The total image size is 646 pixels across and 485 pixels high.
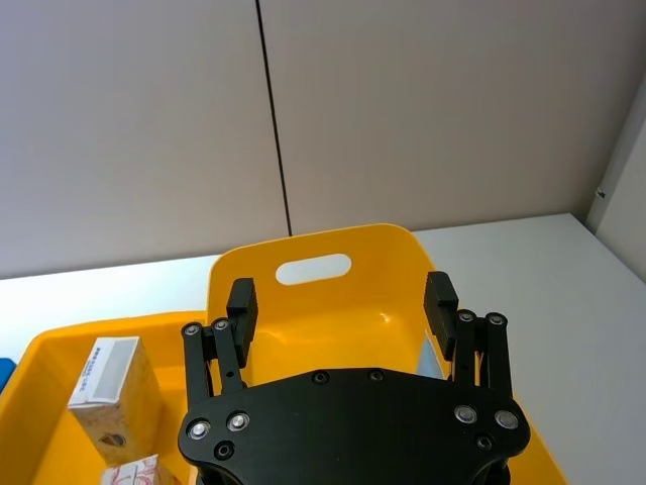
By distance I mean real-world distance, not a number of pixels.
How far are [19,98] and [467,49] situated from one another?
43.3cm

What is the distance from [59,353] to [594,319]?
0.564 meters

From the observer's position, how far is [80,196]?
0.451 meters

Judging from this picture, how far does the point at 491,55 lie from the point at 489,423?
389mm

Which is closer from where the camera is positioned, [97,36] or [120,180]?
[97,36]

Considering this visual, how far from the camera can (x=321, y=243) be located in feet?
1.294

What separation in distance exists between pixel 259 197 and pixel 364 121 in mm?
151

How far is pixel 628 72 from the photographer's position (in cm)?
43.8

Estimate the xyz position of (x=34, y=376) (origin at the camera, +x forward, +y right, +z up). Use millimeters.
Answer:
(338, -250, -117)

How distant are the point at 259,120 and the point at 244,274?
15.9 cm

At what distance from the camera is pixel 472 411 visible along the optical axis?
0.108 metres

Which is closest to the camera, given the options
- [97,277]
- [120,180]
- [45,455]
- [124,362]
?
[124,362]

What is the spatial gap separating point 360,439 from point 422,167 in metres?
0.412

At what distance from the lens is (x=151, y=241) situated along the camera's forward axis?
50.5 cm

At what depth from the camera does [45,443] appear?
1.139 feet

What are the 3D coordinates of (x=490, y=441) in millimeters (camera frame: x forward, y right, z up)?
(102, 43, -52)

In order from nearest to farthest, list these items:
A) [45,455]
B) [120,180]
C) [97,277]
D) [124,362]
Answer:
[124,362] < [45,455] < [120,180] < [97,277]

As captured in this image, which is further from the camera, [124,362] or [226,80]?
[226,80]

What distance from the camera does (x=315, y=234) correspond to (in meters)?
0.387

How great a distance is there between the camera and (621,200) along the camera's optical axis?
0.543 meters

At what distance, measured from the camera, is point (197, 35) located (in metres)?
0.355

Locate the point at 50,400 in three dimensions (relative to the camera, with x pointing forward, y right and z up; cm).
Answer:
(36.0, -25.1, -14.6)

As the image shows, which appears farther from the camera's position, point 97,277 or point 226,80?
point 97,277
